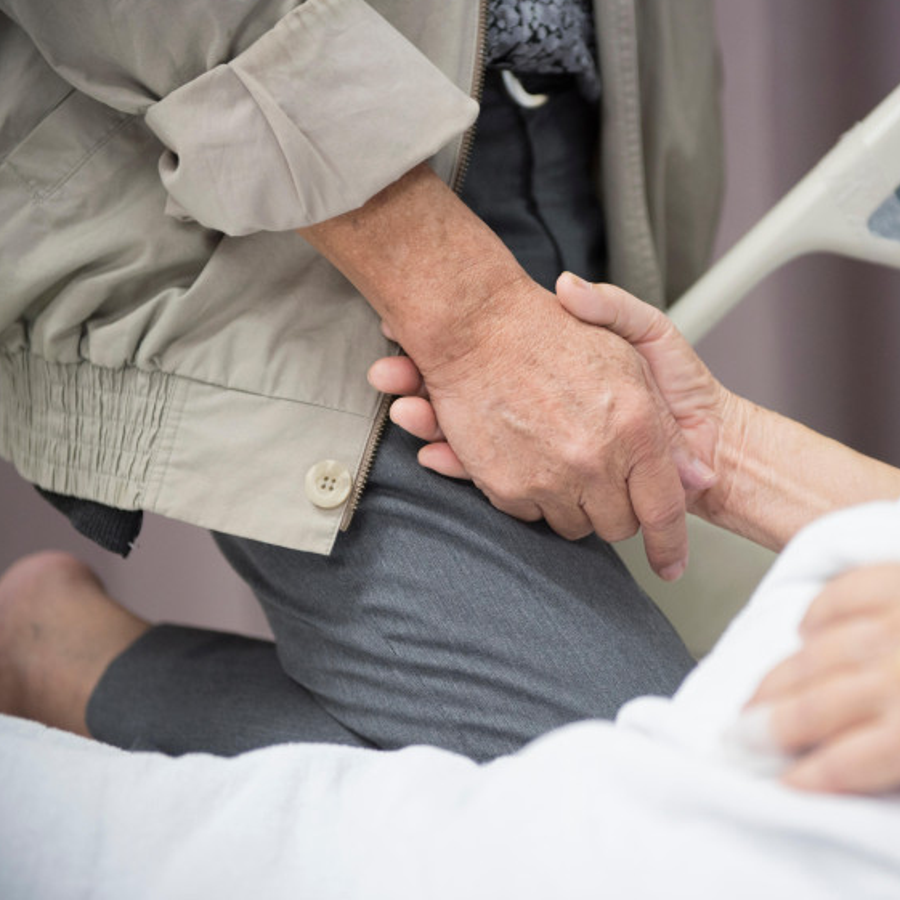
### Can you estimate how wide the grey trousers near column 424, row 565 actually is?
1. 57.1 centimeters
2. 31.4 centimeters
2

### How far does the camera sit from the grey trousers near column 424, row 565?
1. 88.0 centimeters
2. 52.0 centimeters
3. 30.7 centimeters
1

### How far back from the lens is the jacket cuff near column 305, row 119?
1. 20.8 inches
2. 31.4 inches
2

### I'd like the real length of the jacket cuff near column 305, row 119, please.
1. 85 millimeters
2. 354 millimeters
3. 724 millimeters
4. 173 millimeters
4

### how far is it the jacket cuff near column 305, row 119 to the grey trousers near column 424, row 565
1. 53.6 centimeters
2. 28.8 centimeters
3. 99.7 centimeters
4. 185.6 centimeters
2

